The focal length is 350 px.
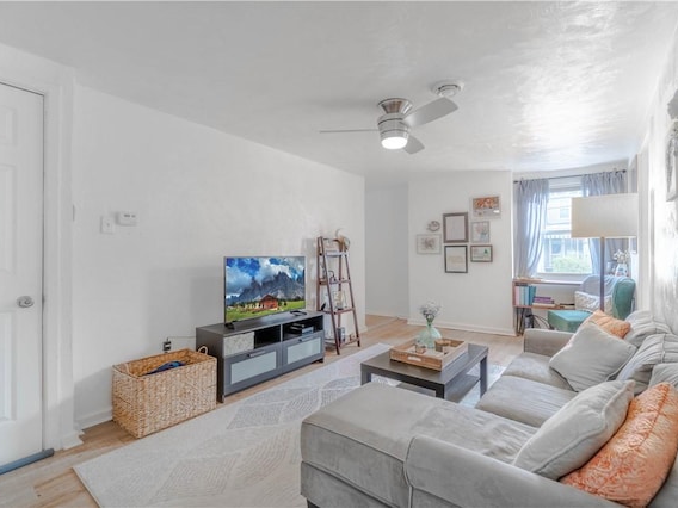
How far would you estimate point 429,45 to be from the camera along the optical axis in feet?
6.43

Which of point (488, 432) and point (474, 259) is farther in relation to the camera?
point (474, 259)

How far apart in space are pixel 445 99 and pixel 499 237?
355cm

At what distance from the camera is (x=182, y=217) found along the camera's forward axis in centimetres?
316

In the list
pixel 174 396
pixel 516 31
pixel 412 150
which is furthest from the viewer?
pixel 412 150

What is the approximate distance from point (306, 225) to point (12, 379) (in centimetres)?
299

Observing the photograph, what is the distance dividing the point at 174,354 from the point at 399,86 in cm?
271

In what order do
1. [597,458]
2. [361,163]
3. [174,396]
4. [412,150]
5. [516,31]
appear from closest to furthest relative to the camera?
[597,458] → [516,31] → [174,396] → [412,150] → [361,163]

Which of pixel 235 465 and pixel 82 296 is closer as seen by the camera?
pixel 235 465

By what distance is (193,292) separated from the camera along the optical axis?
3.25m

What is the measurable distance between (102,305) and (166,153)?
1338 millimetres

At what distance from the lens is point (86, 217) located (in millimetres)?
2590

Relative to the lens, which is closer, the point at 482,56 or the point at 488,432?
the point at 488,432

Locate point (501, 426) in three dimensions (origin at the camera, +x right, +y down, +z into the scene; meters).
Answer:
(0.69, 0.73, 1.47)

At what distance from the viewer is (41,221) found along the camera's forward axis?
224 centimetres

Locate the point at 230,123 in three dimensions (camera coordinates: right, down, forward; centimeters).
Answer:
(-98, -119, 322)

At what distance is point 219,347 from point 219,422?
1.99 feet

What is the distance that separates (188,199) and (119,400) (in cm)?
167

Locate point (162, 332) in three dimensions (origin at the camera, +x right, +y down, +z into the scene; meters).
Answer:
(-1.48, 0.66, 3.02)

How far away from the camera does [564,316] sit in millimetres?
3908

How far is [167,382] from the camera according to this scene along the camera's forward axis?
2504 mm

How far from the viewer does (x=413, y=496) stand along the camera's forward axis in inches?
45.4

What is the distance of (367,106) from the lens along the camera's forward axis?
2.79 meters
